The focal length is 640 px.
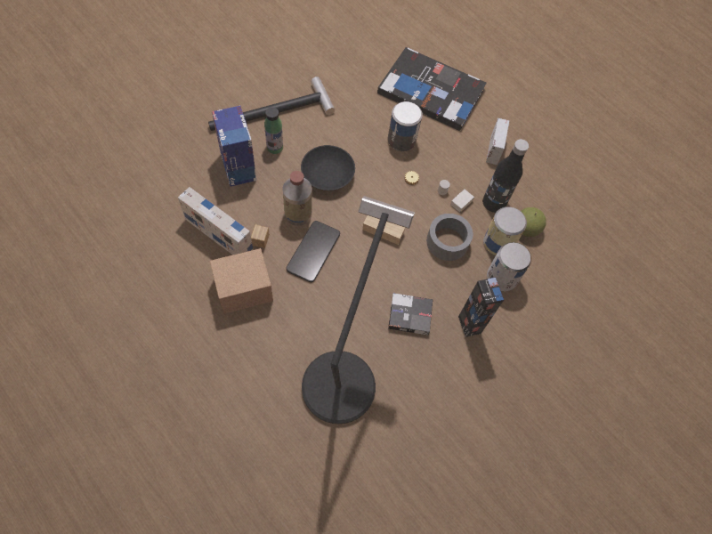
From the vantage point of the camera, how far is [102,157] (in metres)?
1.577

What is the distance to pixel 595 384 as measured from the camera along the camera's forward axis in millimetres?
1397

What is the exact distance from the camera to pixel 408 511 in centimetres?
125.7

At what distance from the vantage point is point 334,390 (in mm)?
1336

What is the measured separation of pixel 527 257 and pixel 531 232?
0.431 feet

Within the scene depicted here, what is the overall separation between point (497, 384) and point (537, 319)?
0.183m

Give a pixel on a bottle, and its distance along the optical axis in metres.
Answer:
(273, 131), 1.533 metres

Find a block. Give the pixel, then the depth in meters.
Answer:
(462,200), 1.564 meters

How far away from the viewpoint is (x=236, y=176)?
5.029 feet

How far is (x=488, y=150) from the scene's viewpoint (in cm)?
165.8

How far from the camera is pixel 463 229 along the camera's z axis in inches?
59.63

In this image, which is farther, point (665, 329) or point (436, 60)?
point (436, 60)

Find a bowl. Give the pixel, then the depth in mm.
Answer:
(327,167), 1600 mm

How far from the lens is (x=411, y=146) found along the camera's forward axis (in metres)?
1.629

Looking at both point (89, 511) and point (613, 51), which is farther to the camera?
point (613, 51)

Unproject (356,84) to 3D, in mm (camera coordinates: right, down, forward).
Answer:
(1, -490, 1730)

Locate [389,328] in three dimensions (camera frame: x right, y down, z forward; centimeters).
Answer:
(7.4, 13.7, 142.2)

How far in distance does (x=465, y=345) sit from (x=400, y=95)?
27.26 inches

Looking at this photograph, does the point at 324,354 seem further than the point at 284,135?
No

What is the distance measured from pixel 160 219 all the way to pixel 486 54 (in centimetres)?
100.3
